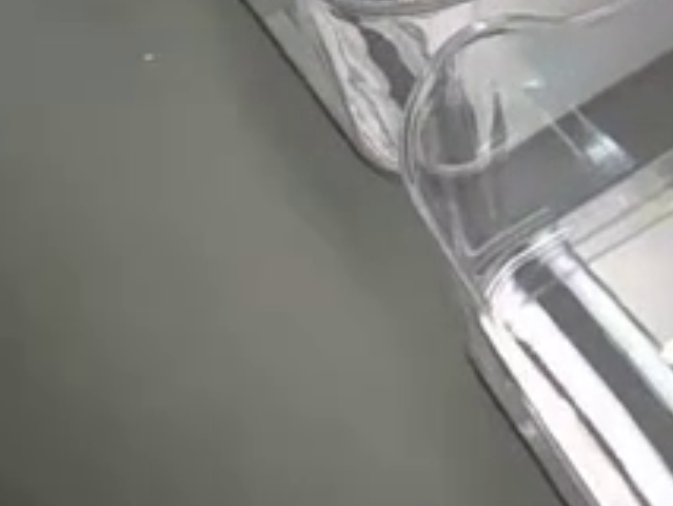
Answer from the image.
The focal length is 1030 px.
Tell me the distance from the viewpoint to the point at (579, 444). Depth: 28.5 cm.
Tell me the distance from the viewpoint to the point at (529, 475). Depth: 28.3 cm.
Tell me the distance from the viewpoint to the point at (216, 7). Depth: 35.6 cm.
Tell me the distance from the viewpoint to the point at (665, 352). Depth: 29.2 cm.
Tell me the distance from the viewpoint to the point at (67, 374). Depth: 31.2 cm.
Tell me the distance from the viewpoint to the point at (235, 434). Depth: 29.8 cm.
